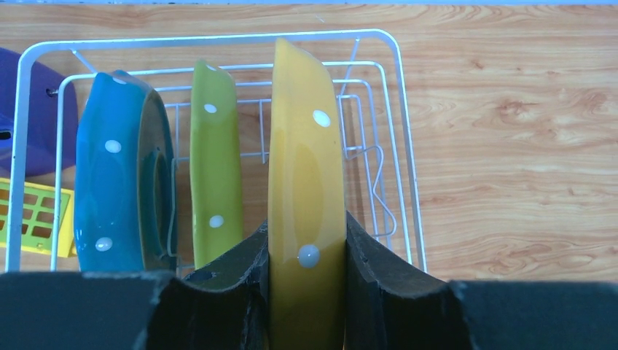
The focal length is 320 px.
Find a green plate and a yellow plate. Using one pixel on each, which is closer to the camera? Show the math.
Green plate: at (215, 175), depth ≈ 16.0 cm
Yellow plate: at (306, 183), depth ≈ 10.1 cm
Compare the depths: 10.1 < 16.0
Answer: yellow plate
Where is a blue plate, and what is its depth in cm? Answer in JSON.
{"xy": [117, 189], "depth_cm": 16.2}
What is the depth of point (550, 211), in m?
0.377
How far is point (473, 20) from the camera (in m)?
0.417
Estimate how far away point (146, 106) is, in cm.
20.3
